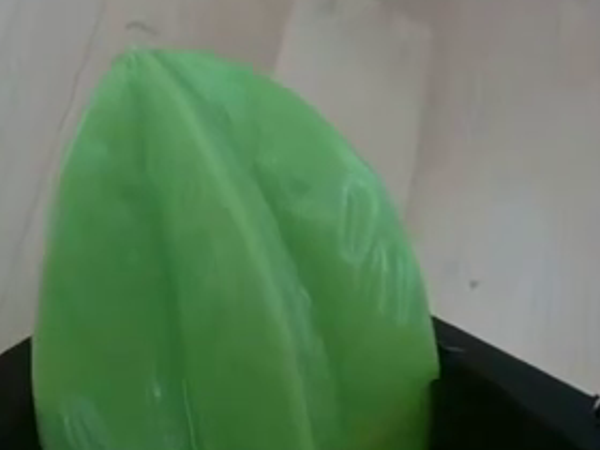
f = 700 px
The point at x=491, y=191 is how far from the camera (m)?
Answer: 0.21
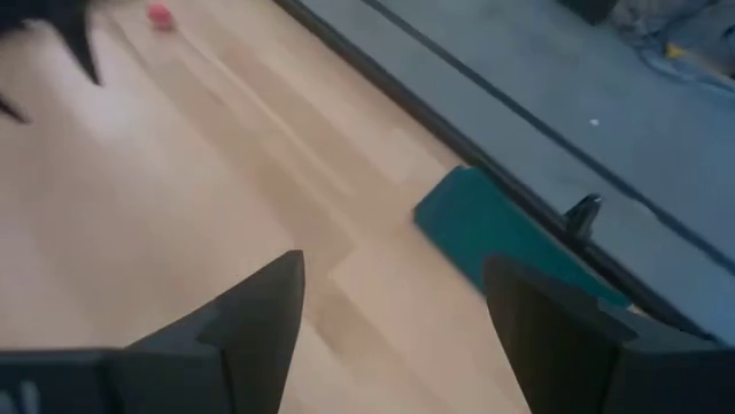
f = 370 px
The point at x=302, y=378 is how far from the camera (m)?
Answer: 0.34
